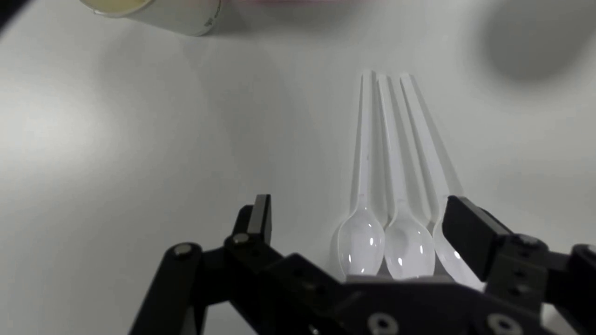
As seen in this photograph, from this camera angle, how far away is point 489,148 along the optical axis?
234 millimetres

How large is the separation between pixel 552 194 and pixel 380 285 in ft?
0.717

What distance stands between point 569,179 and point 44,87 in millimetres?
443

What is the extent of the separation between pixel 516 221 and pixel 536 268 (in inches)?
6.83

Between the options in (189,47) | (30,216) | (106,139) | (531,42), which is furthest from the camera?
(30,216)

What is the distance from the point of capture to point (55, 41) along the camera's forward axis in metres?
0.290

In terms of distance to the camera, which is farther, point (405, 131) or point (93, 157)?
point (93, 157)

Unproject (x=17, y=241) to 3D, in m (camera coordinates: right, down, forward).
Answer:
(-0.282, 0.076, 0.327)

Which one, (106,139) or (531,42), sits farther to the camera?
(106,139)

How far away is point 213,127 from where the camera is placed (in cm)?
27.3

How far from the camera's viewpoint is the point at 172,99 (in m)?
0.277

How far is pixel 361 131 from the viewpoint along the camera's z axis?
250 mm

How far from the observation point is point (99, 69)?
0.286 metres

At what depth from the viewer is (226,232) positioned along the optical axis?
0.929ft

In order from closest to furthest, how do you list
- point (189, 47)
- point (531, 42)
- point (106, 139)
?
point (531, 42), point (189, 47), point (106, 139)

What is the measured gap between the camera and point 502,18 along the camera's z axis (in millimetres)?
222

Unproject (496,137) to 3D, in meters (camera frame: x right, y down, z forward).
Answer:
(0.148, -0.021, 0.232)

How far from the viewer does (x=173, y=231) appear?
0.293 meters

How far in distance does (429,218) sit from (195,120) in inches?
8.19

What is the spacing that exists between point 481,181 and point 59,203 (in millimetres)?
377

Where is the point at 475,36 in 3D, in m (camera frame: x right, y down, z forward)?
(0.130, -0.093, 0.227)

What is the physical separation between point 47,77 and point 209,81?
161 mm

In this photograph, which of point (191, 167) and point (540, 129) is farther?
point (191, 167)
